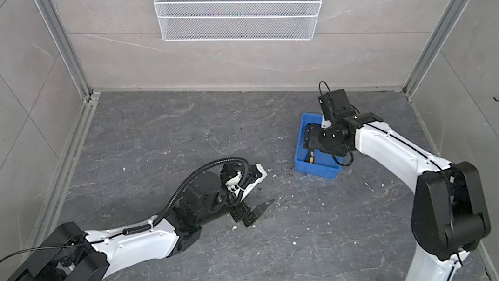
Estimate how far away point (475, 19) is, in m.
0.959
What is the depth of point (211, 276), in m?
0.831
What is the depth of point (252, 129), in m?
1.122
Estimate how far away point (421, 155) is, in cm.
56.3
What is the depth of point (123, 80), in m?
1.241
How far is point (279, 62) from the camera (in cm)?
118.6
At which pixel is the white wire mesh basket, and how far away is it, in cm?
(183, 15), 95.9 cm
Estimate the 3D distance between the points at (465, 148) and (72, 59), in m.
1.259
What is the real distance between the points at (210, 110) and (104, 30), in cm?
42.9
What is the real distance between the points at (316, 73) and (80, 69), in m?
0.829
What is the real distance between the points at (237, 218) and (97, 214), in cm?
42.7
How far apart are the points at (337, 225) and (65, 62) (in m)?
0.985
